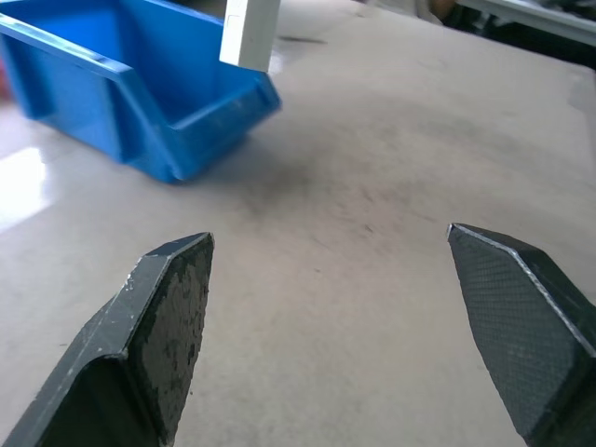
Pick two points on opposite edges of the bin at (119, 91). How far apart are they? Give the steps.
Physical size: about 15.4 cm
Opposite edges: (14, 91), (276, 91)
Size in the image = 276 - 14 = 262 px
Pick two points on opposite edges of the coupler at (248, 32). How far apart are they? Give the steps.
Physical size: about 2.8 cm
Opposite edges: (222, 29), (274, 36)
Size in the image = sqrt((274 - 222)^2 + (36 - 29)^2) = 52 px
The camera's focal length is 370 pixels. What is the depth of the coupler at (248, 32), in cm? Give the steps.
Distance from the camera = focal length * physical size / size in the image = 370 * 2.8 / 52 = 19.9 cm
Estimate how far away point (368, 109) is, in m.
0.327
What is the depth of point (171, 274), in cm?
7.3
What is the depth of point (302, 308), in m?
0.169
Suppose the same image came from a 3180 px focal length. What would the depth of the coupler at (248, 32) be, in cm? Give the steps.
Distance from the camera = focal length * physical size / size in the image = 3180 * 2.8 / 52 = 171.2 cm
